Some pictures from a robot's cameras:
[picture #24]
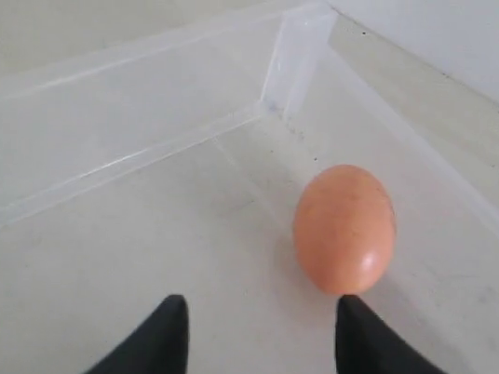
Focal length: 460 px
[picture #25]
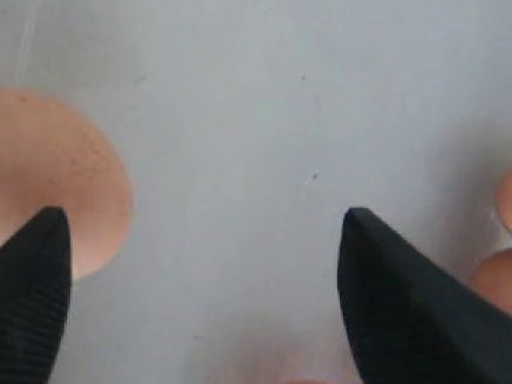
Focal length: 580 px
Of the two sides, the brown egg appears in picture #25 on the left.
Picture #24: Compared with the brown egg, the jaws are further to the left in the image.
